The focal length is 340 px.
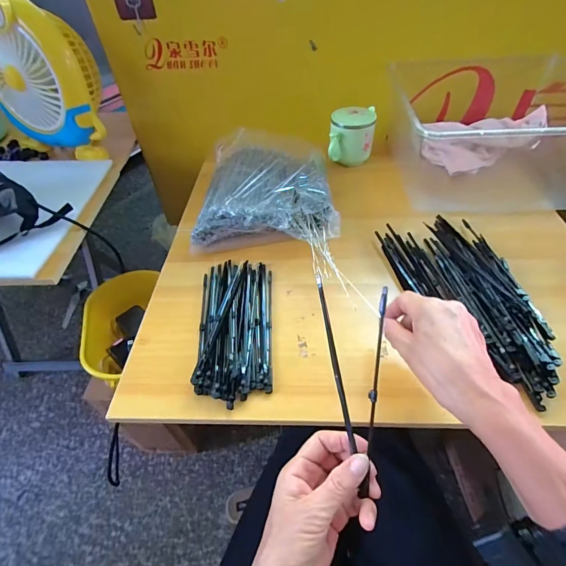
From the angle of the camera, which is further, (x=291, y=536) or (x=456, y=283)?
(x=456, y=283)

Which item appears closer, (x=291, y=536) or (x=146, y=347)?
(x=291, y=536)

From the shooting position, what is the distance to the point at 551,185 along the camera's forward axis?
555mm

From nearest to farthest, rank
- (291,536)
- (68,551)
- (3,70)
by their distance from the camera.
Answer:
(291,536)
(3,70)
(68,551)

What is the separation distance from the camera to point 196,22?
24.45 inches

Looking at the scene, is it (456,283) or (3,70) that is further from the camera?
(3,70)

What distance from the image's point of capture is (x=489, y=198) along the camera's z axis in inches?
22.38

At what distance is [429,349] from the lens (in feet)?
0.92

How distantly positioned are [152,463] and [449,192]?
2.803 feet

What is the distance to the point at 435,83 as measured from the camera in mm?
648

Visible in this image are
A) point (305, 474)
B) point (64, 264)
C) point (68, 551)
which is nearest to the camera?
point (305, 474)

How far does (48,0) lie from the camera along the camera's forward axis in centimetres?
104.5

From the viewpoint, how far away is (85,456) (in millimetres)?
828

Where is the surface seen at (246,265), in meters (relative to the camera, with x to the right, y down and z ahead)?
(-0.051, -0.024, 0.482)

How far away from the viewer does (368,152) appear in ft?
2.09

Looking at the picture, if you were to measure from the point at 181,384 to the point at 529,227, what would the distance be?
539mm

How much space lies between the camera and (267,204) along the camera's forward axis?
0.50 meters

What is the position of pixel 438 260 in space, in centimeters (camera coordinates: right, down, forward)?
(20.6, -3.0, 45.8)

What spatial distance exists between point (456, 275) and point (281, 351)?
0.24 metres

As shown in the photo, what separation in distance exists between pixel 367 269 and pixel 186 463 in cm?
65.1

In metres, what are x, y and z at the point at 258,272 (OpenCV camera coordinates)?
(-0.034, -0.014, 0.477)

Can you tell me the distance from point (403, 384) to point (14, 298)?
1303 millimetres

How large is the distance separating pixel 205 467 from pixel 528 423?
739mm
